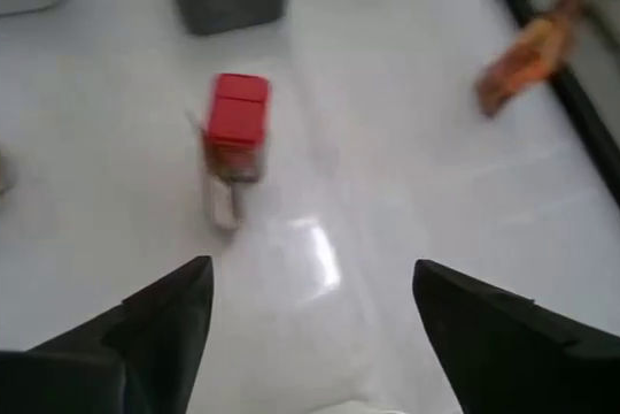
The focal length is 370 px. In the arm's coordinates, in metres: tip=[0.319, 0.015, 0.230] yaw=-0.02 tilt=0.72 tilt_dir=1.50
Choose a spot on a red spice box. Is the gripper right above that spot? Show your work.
Red spice box: pixel (237, 121)
Going straight down, the gripper lands at: (281, 325)
Error right in the image: about -0.039 m
Error up in the image: about 0.146 m
Image right, in the arm's axes = (cos(yaw), sin(yaw)) = (cos(-0.02), sin(-0.02)) = (1.000, -0.020)
Image up, in the arm's axes = (-sin(yaw), cos(yaw)) = (0.020, 1.000)
Move = error right * image right + error up * image up = -0.039 * (1.000, -0.020) + 0.146 * (0.020, 1.000) = (-0.036, 0.147) m
Target = tip + move = (0.319, 0.015) + (-0.036, 0.147) = (0.283, 0.162) m
Distance to move = sqrt((-0.036)^2 + 0.147^2) = 0.151 m
Lined up (within 0.02 m)? 0.151 >= 0.02, so no
